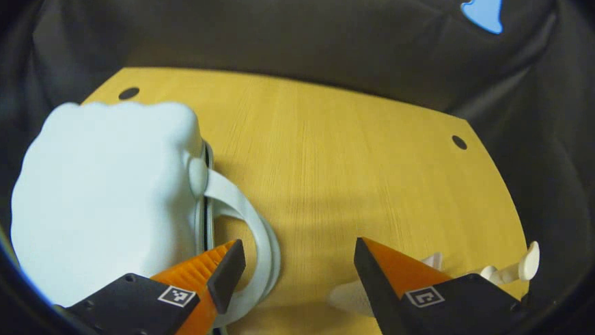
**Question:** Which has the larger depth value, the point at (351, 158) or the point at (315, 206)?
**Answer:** The point at (351, 158)

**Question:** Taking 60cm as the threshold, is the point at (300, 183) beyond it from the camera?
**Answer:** No

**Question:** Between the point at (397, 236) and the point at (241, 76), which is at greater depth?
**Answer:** The point at (241, 76)

